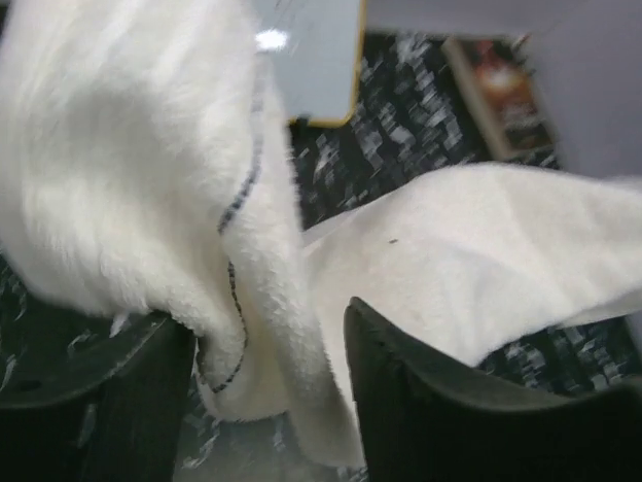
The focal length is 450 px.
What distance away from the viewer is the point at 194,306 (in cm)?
12.0

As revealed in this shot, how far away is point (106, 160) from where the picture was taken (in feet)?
0.404

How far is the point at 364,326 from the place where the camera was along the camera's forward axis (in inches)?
4.65

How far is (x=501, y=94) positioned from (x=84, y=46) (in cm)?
71.2

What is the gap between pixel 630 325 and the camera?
0.702 m

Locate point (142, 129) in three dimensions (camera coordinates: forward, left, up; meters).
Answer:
(0.121, 0.050, 0.032)

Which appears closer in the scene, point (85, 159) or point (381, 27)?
point (85, 159)

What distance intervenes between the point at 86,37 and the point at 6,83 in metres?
0.026

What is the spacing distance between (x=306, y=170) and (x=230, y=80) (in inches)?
15.83

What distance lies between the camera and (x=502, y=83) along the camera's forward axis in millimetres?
729

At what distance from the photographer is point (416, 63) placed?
0.679 metres

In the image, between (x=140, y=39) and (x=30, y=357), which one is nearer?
(x=140, y=39)

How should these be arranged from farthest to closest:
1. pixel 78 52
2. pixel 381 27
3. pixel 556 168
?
pixel 556 168 → pixel 381 27 → pixel 78 52

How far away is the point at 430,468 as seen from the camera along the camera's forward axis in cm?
6.8

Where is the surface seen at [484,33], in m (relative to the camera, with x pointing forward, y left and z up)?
(0.756, -0.263, 0.338)

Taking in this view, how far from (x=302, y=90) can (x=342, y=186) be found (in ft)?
0.401

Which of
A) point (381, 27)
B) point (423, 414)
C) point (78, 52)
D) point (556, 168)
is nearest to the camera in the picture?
point (423, 414)

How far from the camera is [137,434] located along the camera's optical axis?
0.280 feet

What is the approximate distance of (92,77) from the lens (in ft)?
0.390

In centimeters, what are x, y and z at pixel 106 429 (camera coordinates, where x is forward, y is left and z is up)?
(6.9, 3.5, -3.1)

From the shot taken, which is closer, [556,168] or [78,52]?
[78,52]

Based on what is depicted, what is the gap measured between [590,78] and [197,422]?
816mm
